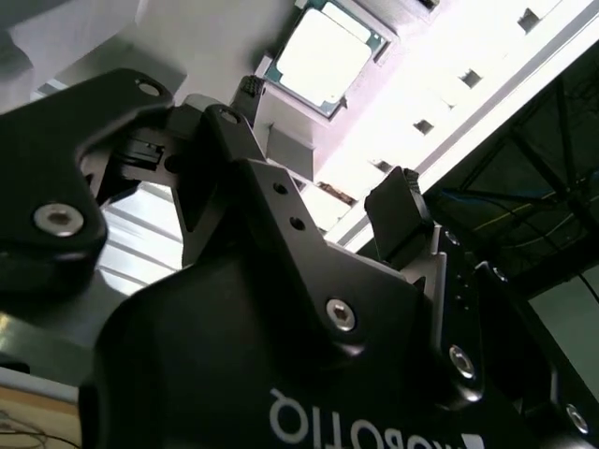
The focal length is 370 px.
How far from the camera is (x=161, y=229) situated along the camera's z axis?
1.062 feet

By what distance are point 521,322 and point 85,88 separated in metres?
0.131

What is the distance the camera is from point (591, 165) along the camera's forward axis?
118.4 cm

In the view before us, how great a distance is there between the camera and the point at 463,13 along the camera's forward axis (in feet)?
0.682

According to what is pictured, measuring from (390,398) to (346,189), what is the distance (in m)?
0.232

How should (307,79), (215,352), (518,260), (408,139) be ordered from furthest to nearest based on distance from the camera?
(518,260) → (408,139) → (307,79) → (215,352)

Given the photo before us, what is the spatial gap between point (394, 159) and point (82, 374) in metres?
0.249

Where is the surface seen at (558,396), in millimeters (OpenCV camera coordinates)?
(63, 42, 89)

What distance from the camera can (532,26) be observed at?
0.212m

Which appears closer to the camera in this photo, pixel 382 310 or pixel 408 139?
pixel 382 310

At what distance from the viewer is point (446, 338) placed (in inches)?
3.16

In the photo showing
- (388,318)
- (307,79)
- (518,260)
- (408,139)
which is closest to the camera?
(388,318)

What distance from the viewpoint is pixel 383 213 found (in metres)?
0.141

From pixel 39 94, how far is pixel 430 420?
0.288 metres

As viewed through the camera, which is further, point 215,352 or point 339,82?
point 339,82

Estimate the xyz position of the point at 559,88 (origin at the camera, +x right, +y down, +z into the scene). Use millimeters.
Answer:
(685, -353, 958)

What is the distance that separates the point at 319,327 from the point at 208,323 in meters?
0.019

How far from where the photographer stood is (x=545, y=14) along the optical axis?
208 millimetres

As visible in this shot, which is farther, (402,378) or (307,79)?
(307,79)

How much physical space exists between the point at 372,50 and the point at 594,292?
47.59 inches

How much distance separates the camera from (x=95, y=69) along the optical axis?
0.224 meters

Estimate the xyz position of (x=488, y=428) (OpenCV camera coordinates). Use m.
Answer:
(0.040, 0.044, 0.078)

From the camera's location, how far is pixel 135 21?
20.6 centimetres
